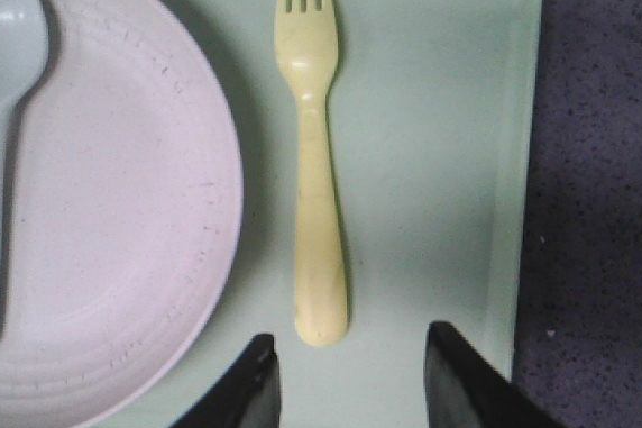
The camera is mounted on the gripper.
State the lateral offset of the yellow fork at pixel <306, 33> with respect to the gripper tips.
0.020 m left, roughly.

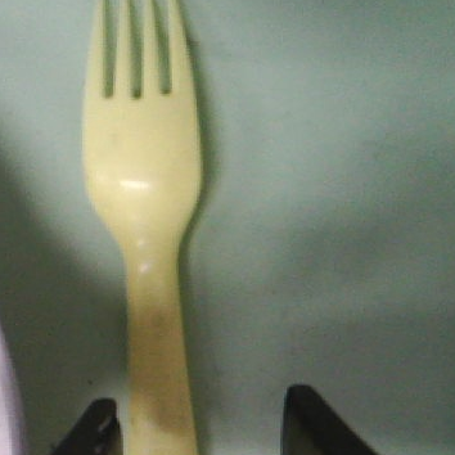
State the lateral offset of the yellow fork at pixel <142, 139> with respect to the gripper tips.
0.015 m left, roughly.

